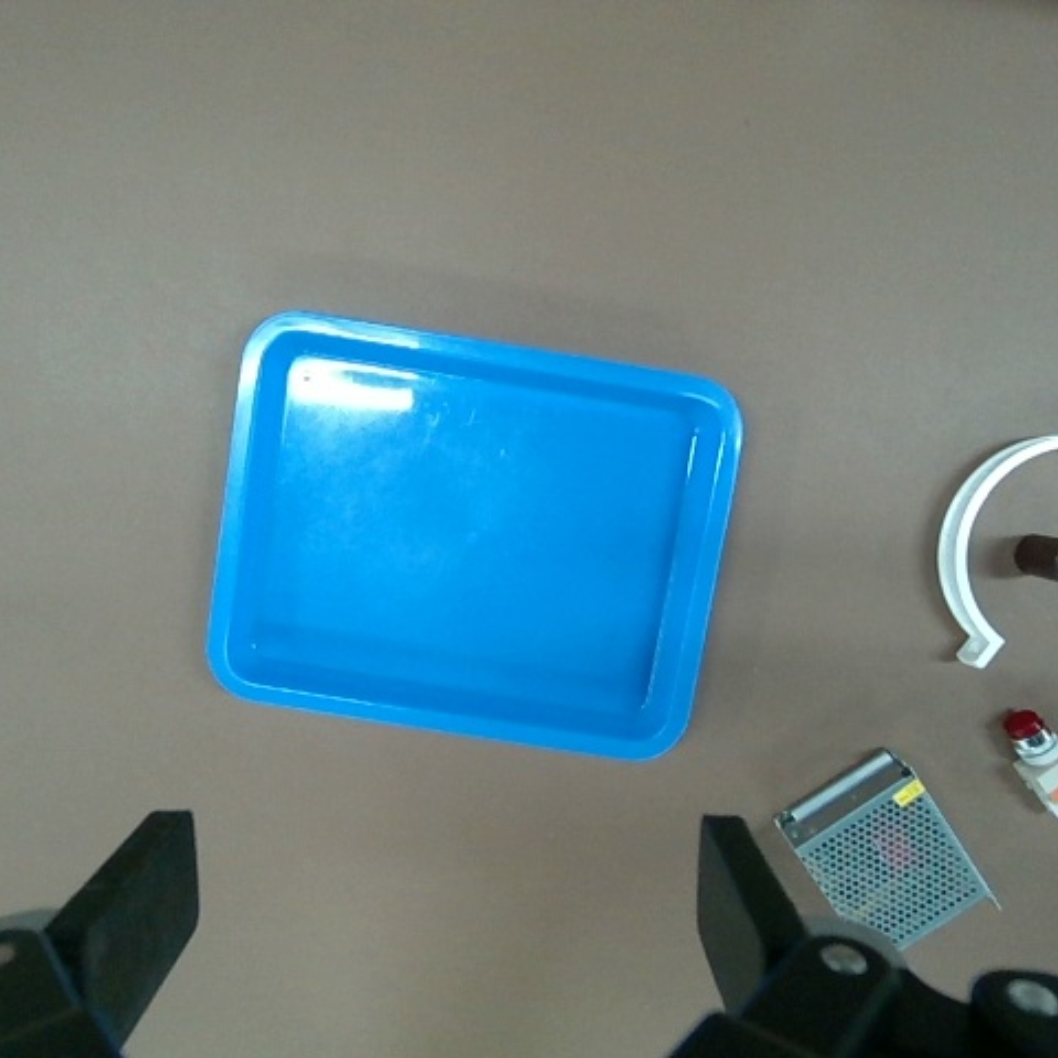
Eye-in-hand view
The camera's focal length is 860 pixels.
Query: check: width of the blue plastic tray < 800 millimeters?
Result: yes
